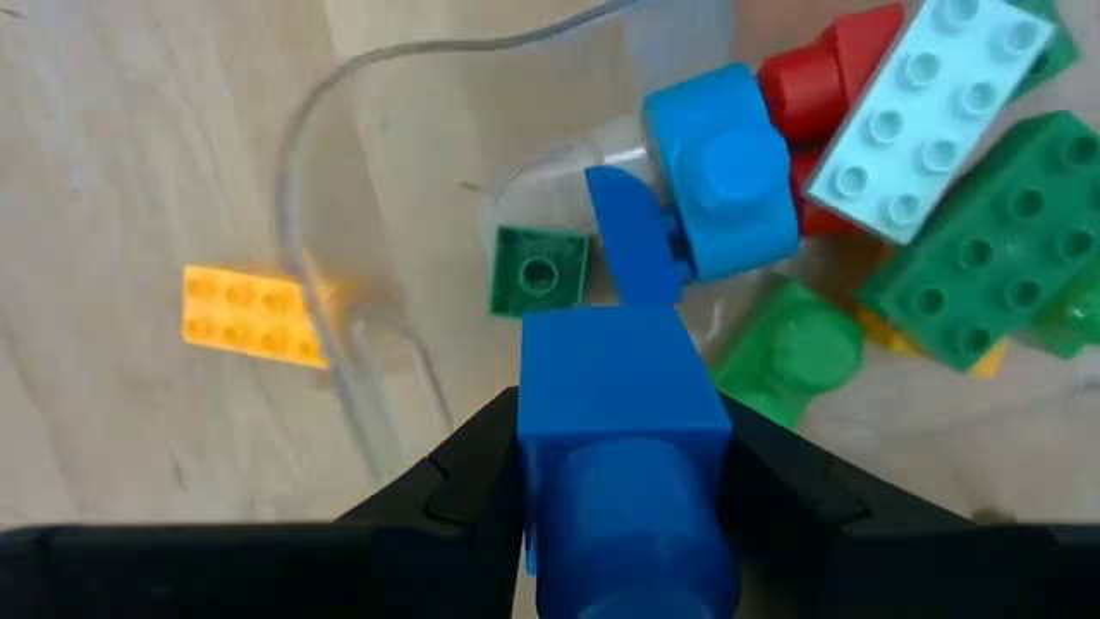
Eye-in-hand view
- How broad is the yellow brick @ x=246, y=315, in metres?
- 0.030 m
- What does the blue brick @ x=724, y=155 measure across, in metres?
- 0.032 m
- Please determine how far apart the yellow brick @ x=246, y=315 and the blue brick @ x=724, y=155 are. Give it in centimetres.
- 18.2 cm
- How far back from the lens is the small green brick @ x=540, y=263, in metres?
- 0.190 m
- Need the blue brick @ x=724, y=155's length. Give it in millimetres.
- 58 mm
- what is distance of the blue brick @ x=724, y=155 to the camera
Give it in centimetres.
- 15.0 cm
